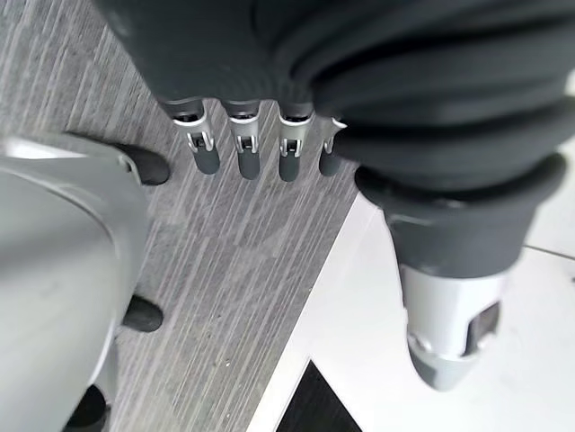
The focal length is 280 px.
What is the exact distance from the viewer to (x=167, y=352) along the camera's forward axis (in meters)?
0.650

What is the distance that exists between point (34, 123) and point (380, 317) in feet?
2.253

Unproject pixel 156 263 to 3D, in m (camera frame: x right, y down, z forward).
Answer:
(-0.287, 0.064, 0.585)

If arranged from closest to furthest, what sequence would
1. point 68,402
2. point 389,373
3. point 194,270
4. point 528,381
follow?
point 68,402 → point 528,381 → point 389,373 → point 194,270

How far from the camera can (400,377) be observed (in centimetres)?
46.7

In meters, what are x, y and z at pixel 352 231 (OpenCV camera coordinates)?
(0.145, -0.002, 0.691)

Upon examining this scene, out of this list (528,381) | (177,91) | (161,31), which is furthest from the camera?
(528,381)

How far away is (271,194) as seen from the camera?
2.084ft

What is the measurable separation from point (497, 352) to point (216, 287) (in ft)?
1.736

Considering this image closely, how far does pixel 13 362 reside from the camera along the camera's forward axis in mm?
133

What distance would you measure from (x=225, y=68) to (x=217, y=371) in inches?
30.40

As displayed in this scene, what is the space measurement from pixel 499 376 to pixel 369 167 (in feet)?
1.405

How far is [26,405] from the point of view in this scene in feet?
0.454

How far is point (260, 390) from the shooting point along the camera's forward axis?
0.784 meters

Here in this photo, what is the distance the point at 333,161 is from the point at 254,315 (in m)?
0.608

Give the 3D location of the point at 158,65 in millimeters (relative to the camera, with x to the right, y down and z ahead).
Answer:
(-38, -47, 79)

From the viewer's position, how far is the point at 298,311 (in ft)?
2.490

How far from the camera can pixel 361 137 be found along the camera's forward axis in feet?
0.189

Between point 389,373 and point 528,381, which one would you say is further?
point 389,373

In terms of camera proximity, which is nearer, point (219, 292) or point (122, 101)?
point (122, 101)

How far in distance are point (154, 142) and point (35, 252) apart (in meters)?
0.421

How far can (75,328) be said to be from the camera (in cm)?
16.8
